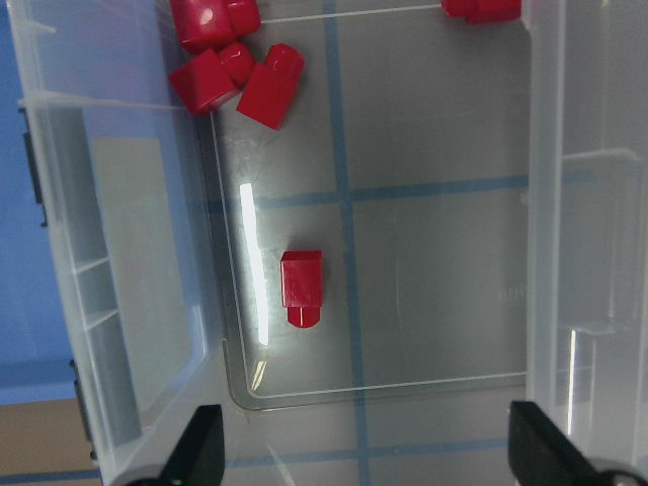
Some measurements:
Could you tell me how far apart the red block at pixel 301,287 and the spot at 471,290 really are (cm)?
Close to 14.8 cm.
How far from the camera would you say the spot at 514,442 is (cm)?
I'd estimate 13.6 cm.
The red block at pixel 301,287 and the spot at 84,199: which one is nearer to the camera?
The spot at 84,199.
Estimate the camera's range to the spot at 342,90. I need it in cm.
Its depth is about 36.3 cm.
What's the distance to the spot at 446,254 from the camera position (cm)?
About 40.1 cm from the camera.
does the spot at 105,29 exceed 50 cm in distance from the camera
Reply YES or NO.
NO
